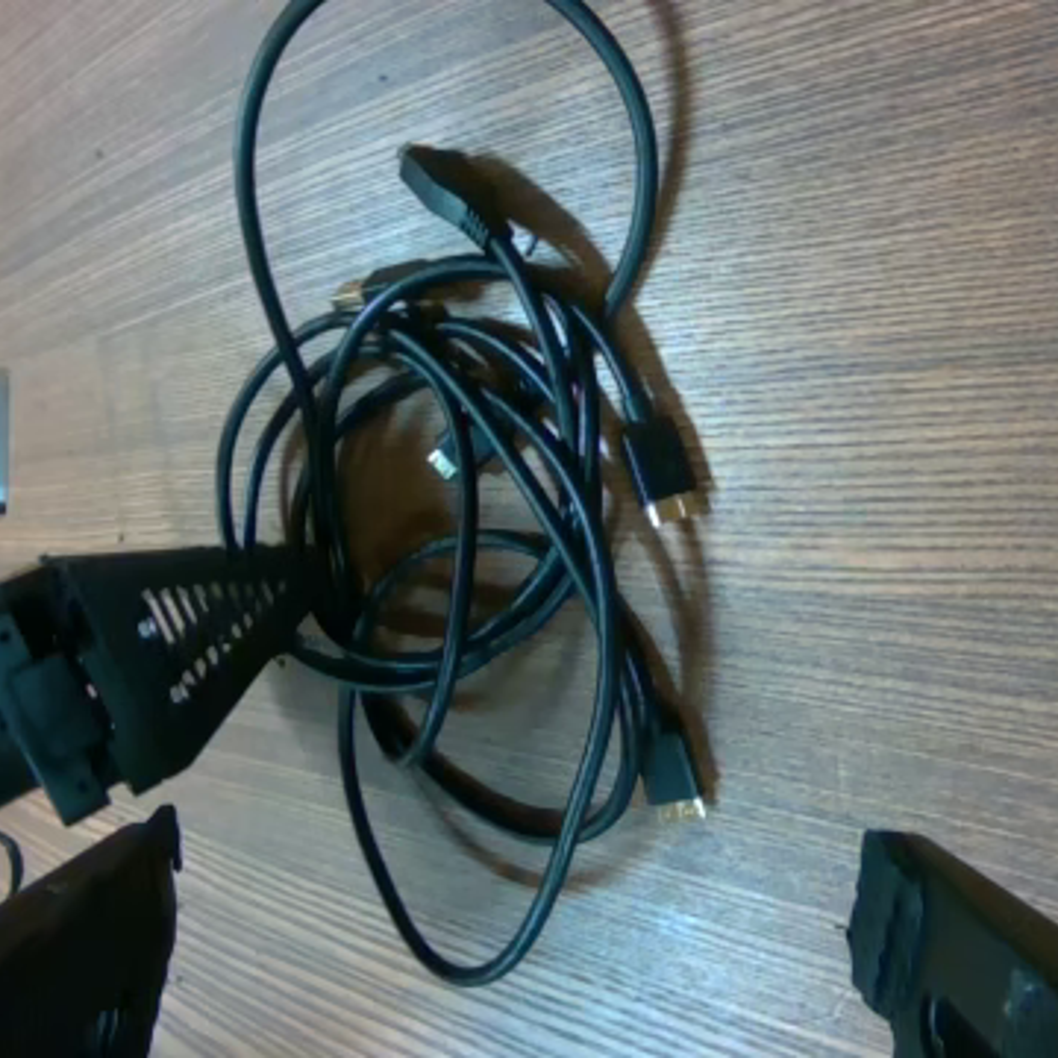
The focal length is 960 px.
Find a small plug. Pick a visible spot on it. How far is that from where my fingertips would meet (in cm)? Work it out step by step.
Where the fingertips would meet: at (526, 876), depth ≈ 9.5 cm
Small plug: at (665, 483), depth ≈ 24.7 cm
Ahead = object depth - fingertip depth = 24.7 - 9.5 = 15.2 cm
Right of the fingertips ≈ 3.6 cm
Down from the fingertips ≈ -4.6 cm
Total distance = sqrt(ahead^2 + right^2 + down^2) = sqrt(15.2^2 + 3.6^2 + (-4.6)^2) = 16.3 cm
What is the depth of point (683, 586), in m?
0.25
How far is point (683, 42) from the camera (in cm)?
23.5
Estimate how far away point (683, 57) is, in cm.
23.5
